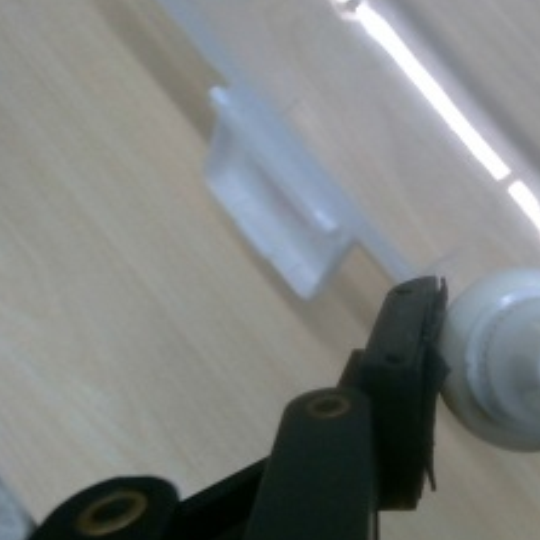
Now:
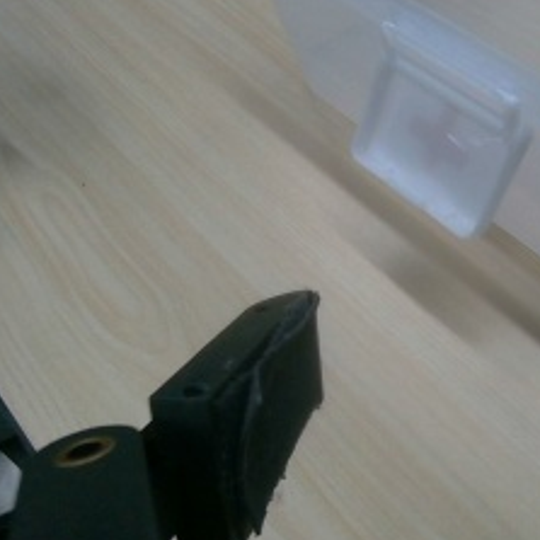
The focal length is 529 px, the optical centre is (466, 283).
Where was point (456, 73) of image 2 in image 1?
[281, 175]
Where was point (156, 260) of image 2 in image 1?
[25, 215]
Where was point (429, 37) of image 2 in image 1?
[259, 119]
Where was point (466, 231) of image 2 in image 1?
[308, 287]
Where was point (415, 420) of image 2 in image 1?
[270, 407]
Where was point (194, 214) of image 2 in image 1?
[62, 166]
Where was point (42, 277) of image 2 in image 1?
out of view
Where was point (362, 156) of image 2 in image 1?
[213, 180]
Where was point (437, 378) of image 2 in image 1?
[293, 373]
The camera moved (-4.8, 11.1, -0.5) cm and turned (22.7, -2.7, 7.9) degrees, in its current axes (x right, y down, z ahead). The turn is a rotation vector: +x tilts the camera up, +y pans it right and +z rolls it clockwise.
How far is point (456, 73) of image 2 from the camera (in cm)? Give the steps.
In image 1: (281, 175)
Lens distortion: small
With the camera's turn undone = (281, 175) rotated by (-22.7, 2.7, -7.9) degrees = (309, 412)
Disparity in y = 412 − 73 = 339 px
Pixels from centre = 412 − 283 = 129 px
Depth = (focal length × move down − pixels from centre × move ahead) / disparity = (529 × 11.1 − 129 × (-0.5)) / 339 = (5871.9 − (-64.5)) / 339 = 5936.4 / 339 = 17.5 cm
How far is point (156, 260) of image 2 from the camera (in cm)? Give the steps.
In image 1: (25, 215)
Lens distortion: small
With the camera's turn undone = (25, 215) rotated by (-22.7, 2.7, -7.9) degrees = (54, 488)
Disparity in y = 488 − 260 = 228 px
Pixels from centre = 488 − 283 = 205 px
Depth = (focal length × move down − pixels from centre × move ahead) / disparity = (529 × 11.1 − 205 × (-0.5)) / 228 = (5871.9 − (-102.5)) / 228 = 5974.4 / 228 = 26.2 cm
